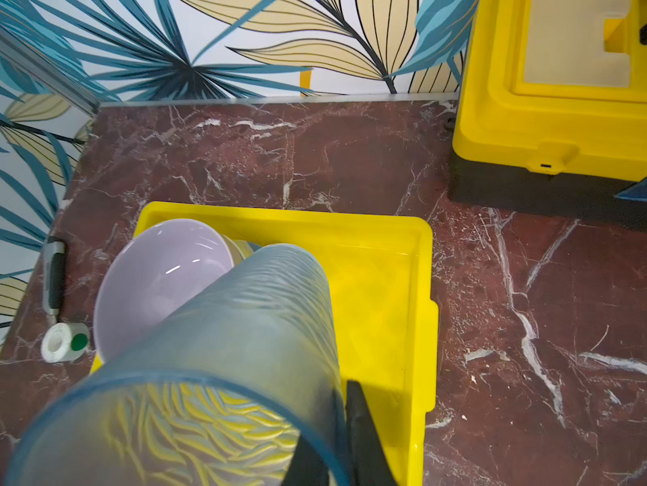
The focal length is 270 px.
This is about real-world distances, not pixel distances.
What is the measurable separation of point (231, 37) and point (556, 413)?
2.061 ft

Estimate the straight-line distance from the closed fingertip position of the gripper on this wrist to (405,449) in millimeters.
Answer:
210

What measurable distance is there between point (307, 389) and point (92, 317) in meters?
0.55

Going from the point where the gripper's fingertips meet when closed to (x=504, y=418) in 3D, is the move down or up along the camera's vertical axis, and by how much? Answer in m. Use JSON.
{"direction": "down", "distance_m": 0.134}

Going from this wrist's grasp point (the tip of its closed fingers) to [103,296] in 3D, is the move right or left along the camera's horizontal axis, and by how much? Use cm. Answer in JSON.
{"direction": "left", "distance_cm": 23.1}

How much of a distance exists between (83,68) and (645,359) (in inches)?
37.78

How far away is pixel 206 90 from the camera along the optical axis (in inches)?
21.17

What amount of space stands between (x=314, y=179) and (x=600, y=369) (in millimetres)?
414

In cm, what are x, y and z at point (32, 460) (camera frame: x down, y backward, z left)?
(4.9, -7.0, 7.0)

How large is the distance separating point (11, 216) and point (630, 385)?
3.213ft

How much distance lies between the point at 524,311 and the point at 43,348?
0.69 meters

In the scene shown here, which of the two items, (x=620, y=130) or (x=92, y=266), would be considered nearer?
(x=620, y=130)

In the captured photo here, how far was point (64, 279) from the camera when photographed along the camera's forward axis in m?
0.50

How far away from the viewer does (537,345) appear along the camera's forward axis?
1.006 feet

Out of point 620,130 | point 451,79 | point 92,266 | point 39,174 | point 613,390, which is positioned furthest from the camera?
point 39,174

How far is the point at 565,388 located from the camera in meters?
0.29

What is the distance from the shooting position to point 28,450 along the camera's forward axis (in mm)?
68

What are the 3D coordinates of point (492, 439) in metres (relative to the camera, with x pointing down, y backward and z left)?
(0.202, -0.296, -0.187)

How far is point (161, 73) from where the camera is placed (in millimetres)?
518

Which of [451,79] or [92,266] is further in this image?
[92,266]

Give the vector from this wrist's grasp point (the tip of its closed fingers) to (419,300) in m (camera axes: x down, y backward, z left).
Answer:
(0.002, -0.163, -0.089)

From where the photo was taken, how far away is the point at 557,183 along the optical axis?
0.801 feet

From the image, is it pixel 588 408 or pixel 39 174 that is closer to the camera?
pixel 588 408

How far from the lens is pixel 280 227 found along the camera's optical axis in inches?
12.71

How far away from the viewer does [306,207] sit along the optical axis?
423 mm

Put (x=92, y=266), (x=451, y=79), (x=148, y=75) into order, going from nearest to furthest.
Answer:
(x=451, y=79)
(x=92, y=266)
(x=148, y=75)

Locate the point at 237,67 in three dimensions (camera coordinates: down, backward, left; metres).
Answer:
(-0.283, -0.471, 0.146)
